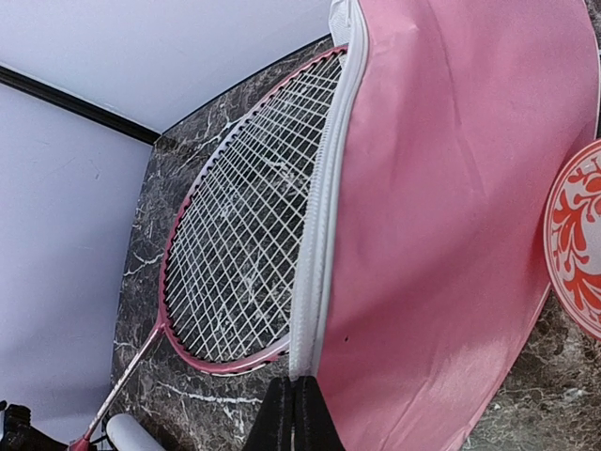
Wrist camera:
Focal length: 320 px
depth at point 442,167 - 7.0 in
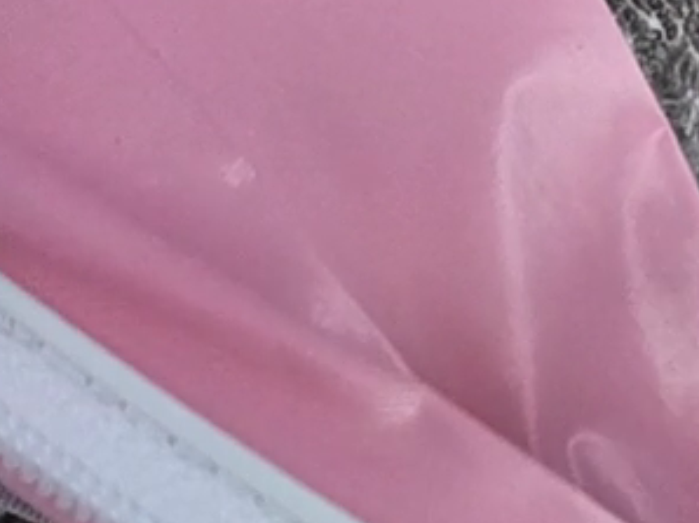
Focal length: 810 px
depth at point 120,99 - 4.7 in
